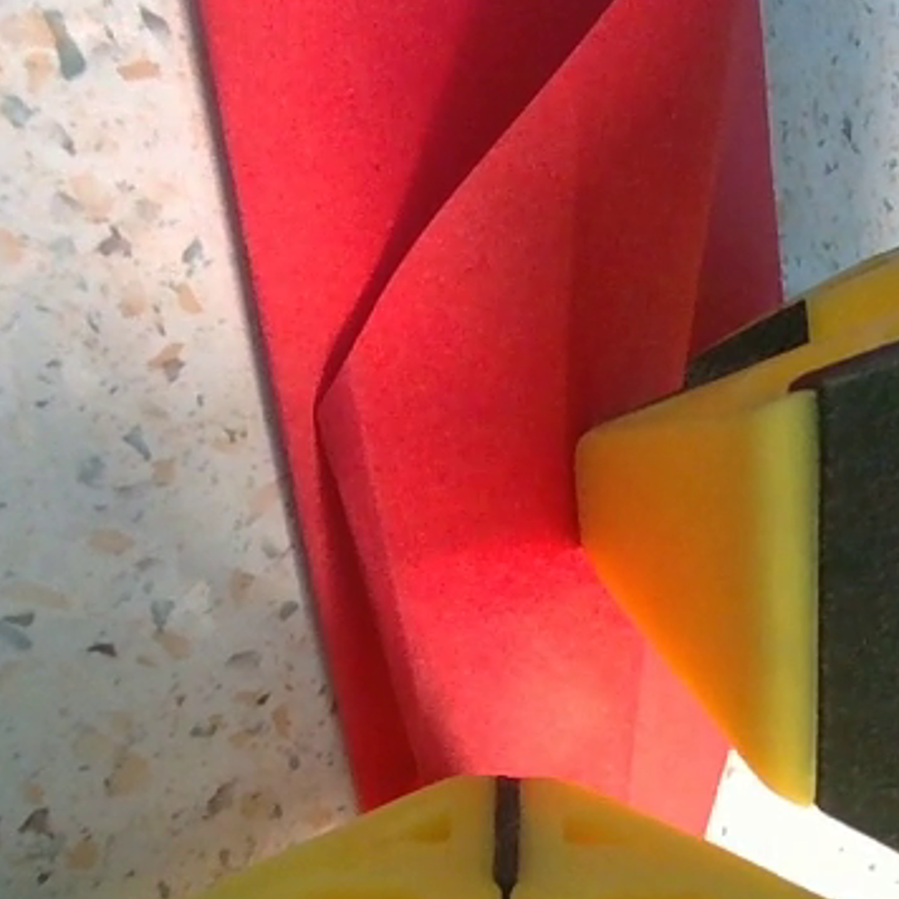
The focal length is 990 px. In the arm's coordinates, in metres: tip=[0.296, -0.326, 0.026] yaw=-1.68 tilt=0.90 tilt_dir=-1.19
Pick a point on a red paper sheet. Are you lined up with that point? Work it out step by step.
Red paper sheet: at (491, 69)
Spot straight below the gripper: (407, 789)
Gap right in the image ≈ 0.010 m
Gap up in the image ≈ 0.076 m
Image right, in the arm's axes = (cos(yaw), sin(yaw)) = (cos(-1.68), sin(-1.68)) = (-0.109, -0.994)
Image up, in the arm's axes = (-sin(yaw), cos(yaw)) = (0.994, -0.109)
Move = gap right × image right + gap up × image up = 0.010 × (-0.109, -0.994) + 0.076 × (0.994, -0.109) = (0.074, -0.018) m
Target = tip + move = (0.296, -0.326) + (0.074, -0.018) = (0.370, -0.344) m
Length of the move = √(0.074² + (-0.018)²) = 0.076 m
Lined up (within 0.02 m)? 0.076 ≥ 0.02, so no
